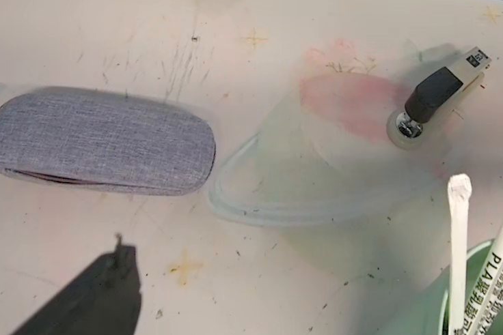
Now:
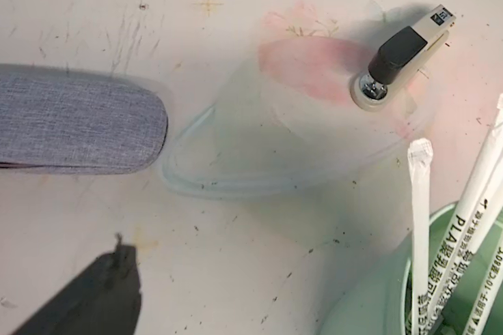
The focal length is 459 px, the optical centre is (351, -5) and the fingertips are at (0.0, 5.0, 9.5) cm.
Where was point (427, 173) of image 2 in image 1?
[465, 208]
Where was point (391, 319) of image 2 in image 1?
out of view
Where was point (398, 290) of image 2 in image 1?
[435, 323]
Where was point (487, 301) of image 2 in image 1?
out of view
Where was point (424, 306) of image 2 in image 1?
out of view
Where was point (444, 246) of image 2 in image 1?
[480, 283]
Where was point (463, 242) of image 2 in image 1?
[498, 280]
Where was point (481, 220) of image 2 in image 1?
out of view
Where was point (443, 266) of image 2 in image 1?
[479, 303]
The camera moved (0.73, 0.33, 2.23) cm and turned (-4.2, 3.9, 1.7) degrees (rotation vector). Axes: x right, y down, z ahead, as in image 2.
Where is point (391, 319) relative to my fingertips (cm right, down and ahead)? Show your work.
Match in image 1: out of view, so can't triangulate
Depth by eye ≈ 20.2 cm
Right of the camera ≈ 1.8 cm
Down from the camera ≈ 13.3 cm
From the fingertips = (right, down, depth) - fingertips = (1.8, 13.3, 20.2) - (0.0, 5.0, 9.5) = (1.8, 8.3, 10.7) cm
If I closed now, would that point be between the fingertips? no
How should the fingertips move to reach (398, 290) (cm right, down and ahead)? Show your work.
Match in image 1: (435, 323)
Lens distortion: small, but non-square pixels can throw off triangulation
Depth by eye ≈ 20.5 cm
Right of the camera ≈ 2.1 cm
Down from the camera ≈ 12.3 cm
From the fingertips = (right, down, depth) - fingertips = (2.1, 12.3, 20.5) - (0.0, 5.0, 9.5) = (2.1, 7.3, 11.0) cm
If I closed now, would that point be between the fingertips? no
